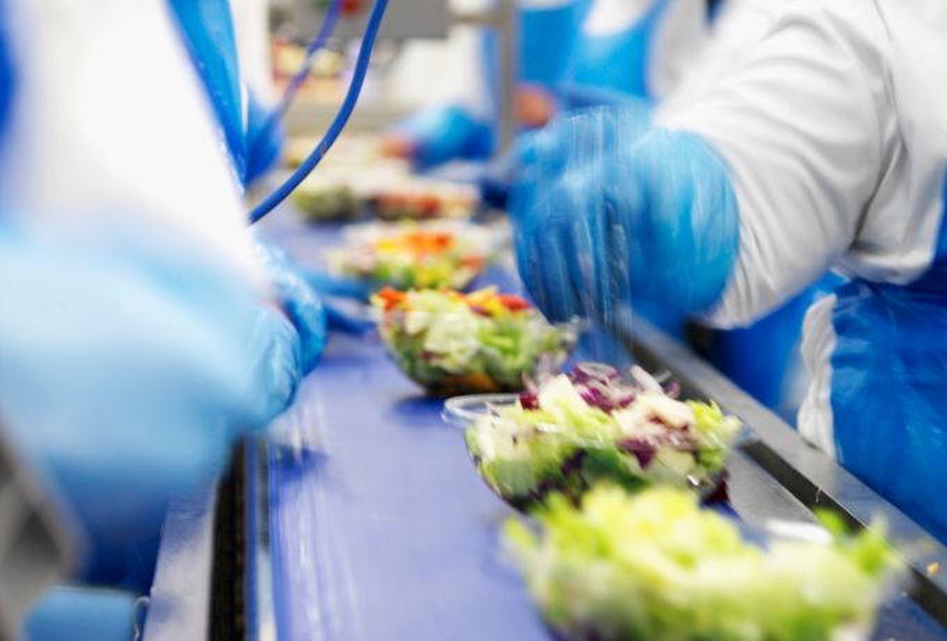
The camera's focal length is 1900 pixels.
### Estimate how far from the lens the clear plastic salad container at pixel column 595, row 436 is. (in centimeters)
104.5 centimeters

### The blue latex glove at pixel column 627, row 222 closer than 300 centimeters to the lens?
Yep

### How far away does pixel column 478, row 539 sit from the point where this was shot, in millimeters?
1107 millimeters

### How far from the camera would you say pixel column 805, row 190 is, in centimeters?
119.3 centimeters

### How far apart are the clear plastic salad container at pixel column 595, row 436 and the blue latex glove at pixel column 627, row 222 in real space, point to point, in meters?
0.202 meters

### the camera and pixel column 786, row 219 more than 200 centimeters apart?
Nope

